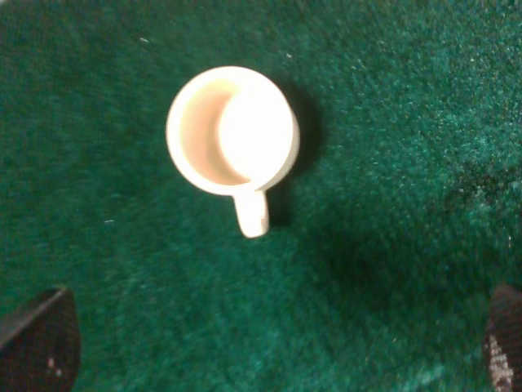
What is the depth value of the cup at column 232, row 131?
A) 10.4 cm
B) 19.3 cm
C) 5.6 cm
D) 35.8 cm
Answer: B
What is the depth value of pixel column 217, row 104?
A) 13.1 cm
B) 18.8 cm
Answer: B
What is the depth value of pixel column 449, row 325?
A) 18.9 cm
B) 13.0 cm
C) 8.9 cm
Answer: A
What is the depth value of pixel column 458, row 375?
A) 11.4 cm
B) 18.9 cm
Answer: B
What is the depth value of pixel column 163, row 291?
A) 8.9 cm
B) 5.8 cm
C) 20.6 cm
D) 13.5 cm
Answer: C
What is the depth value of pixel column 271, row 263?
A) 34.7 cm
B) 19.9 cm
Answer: B
